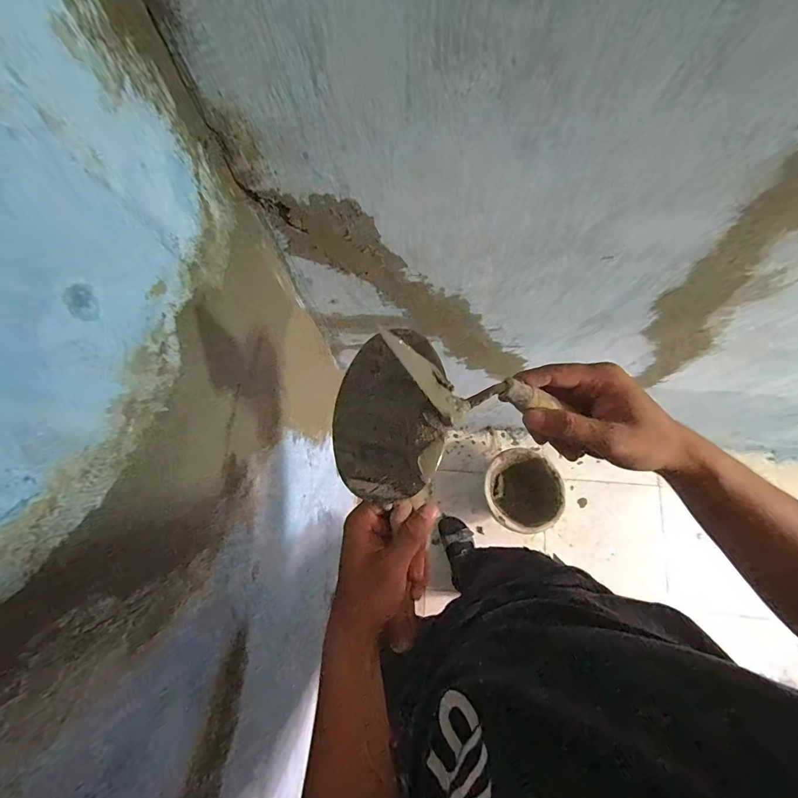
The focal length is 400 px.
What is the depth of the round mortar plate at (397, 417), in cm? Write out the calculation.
Edge pixels: (394, 328), (394, 504)
True size ≈ 16.2 cm
Size in pixels = 504 - 328 = 176 px
Depth = focal length × true size / size in pixels = 400 × 16.2 / 176 = 36.8 cm
